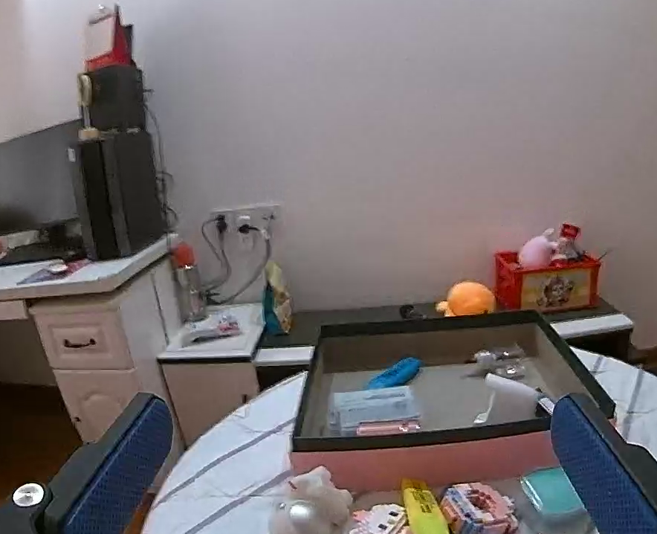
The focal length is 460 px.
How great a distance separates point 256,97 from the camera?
1442mm

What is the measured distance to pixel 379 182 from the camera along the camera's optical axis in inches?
58.90

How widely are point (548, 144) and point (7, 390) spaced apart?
268.7 centimetres

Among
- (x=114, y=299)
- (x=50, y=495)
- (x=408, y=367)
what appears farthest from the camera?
(x=114, y=299)

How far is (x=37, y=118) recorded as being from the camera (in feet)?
4.886

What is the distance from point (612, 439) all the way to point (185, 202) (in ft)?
5.231

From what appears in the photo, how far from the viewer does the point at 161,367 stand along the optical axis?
1.287 meters

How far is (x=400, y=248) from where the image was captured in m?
1.550

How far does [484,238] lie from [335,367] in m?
1.125

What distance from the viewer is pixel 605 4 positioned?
1.269 meters

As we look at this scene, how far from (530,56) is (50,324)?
68.10 inches

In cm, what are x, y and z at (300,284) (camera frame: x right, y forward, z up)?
(-9.8, 159.9, -6.1)

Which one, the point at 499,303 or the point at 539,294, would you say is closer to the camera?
the point at 539,294

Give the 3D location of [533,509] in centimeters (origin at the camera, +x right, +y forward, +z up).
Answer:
(15.8, 29.8, -19.1)

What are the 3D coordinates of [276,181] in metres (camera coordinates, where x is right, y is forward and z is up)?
(-0.177, 1.512, 0.284)

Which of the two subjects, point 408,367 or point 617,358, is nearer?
point 408,367

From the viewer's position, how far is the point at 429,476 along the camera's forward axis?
0.344 m

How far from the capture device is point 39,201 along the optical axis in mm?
1403

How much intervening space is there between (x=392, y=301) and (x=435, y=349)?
1053mm

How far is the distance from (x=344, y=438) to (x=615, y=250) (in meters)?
1.603

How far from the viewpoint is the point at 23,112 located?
4.876 ft

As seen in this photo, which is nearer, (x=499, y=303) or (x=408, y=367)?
(x=408, y=367)

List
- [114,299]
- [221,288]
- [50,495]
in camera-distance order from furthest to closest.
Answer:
[221,288], [114,299], [50,495]
